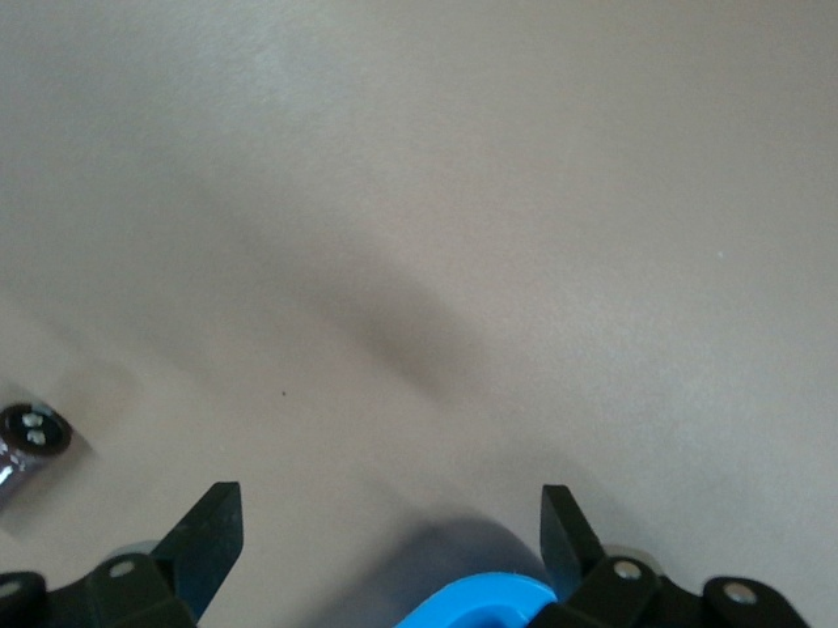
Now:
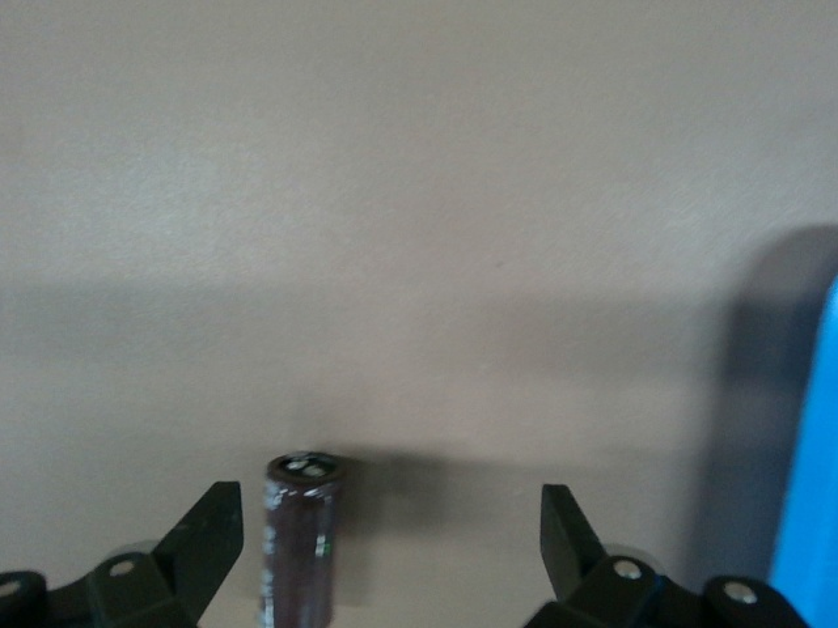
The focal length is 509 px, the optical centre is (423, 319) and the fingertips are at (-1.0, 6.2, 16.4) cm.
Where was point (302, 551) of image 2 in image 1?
out of view
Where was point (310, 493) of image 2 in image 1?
[15, 457]
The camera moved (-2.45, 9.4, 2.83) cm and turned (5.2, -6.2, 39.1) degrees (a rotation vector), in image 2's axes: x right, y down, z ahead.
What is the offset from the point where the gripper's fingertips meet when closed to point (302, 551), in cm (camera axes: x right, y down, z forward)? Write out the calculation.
Same point in image 1: out of view, so can't triangulate
Estimated depth ≈ 18.0 cm
Right of the camera = (x - centre x) * depth / focal length = (302 - 423) * 18.0 / 509 = -4.3 cm
Down from the camera = (y - centre y) * depth / focal length = (551 - 319) * 18.0 / 509 = 8.2 cm
From the fingertips = (right, down, depth) - fingertips = (-4.3, 8.2, 18.0) - (-1.0, 6.2, 16.4) = (-3.3, 2.0, 1.6) cm
Between the fingers? no
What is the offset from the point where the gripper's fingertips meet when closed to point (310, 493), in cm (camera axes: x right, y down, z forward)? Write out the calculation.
Same point in image 1: (15, 457)
Lens distortion: small
With the camera's turn undone = (15, 457) rotated by (-5.2, 6.2, -39.1) degrees = (263, 703)
Disparity in y = 703 - 493 = 210 px
Pixels from centre = 703 - 319 = 384 px
Depth = (focal length * move down - pixels from centre * move ahead) / disparity = (509 * 9.4 - 384 * 2.83) / 210 = (4784.6 - 1086.72) / 210 = 3697.88 / 210 = 17.6 cm
Right of the camera = (x - centre x) * depth / focal length = (310 - 423) * 17.6 / 509 = -3.9 cm
Down from the camera = (y - centre y) * depth / focal length = (493 - 319) * 17.6 / 509 = 6.0 cm
From the fingertips = (right, down, depth) - fingertips = (-3.9, 6.0, 17.6) - (-1.0, 6.2, 16.4) = (-2.9, -0.2, 1.2) cm
Between the fingers? maybe
